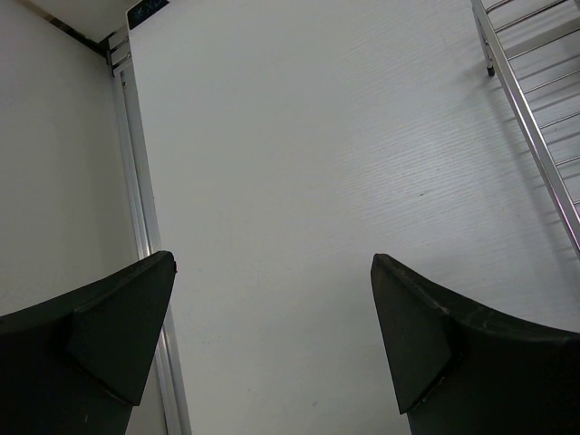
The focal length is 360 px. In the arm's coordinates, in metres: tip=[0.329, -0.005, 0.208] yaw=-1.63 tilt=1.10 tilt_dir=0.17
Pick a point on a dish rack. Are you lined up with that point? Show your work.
Dish rack: pixel (532, 35)
Where the gripper would land, going straight down: (365, 271)
Offset right in the picture ≈ 0.147 m
Offset up in the picture ≈ 0.193 m
Picture right, in the arm's axes = (cos(yaw), sin(yaw)) = (cos(-1.63), sin(-1.63)) = (-0.059, -0.998)
Picture up, in the arm's axes = (-sin(yaw), cos(yaw)) = (0.998, -0.059)
Move = offset right · picture right + offset up · picture up = 0.147 · (-0.059, -0.998) + 0.193 · (0.998, -0.059) = (0.184, -0.158) m
Target = tip + move = (0.329, -0.005) + (0.184, -0.158) = (0.513, -0.163) m
Distance to move = √(0.184² + (-0.158)²) = 0.243 m
Lined up (within 0.02 m)? 0.243 ≥ 0.02, so no
